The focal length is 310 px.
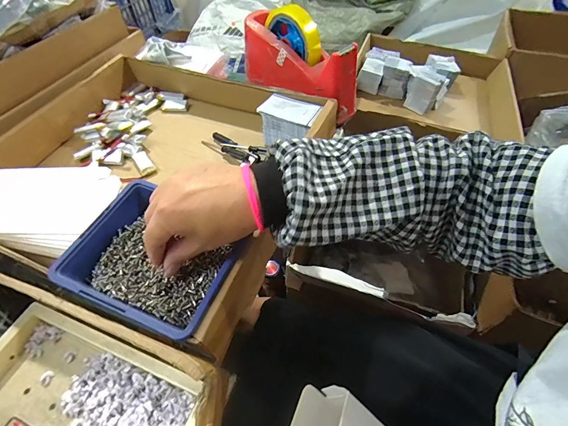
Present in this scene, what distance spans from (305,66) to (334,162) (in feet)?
0.812

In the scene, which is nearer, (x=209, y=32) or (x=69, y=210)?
(x=69, y=210)

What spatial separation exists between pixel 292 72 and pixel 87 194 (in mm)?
312

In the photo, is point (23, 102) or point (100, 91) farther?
point (100, 91)

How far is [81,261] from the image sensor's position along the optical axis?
0.284m

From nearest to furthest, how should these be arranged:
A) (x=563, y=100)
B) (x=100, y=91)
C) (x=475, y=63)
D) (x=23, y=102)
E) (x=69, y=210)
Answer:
1. (x=69, y=210)
2. (x=23, y=102)
3. (x=100, y=91)
4. (x=563, y=100)
5. (x=475, y=63)

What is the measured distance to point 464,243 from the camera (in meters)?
0.258

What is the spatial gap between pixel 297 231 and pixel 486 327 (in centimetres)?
64.4

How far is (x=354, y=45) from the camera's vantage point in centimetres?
39.9

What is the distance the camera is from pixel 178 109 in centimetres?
50.0

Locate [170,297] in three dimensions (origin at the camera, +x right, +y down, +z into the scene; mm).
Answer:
(-102, 75, 280)

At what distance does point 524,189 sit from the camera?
0.221 m

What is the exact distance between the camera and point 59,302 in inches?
10.21

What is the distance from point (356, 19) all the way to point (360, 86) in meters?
0.577

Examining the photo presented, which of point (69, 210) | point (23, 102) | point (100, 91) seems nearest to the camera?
point (69, 210)

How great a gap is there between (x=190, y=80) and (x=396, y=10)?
1.037 metres

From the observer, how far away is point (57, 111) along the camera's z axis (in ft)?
1.477

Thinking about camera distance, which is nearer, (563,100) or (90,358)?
(90,358)

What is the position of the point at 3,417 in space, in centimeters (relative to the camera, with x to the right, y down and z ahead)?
(-22.5, 16.5, 25.1)

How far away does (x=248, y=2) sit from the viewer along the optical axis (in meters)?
1.147

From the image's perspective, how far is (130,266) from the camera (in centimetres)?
29.6

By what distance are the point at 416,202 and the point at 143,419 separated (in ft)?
0.875

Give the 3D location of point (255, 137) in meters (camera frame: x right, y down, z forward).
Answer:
(-0.042, -0.111, 0.457)
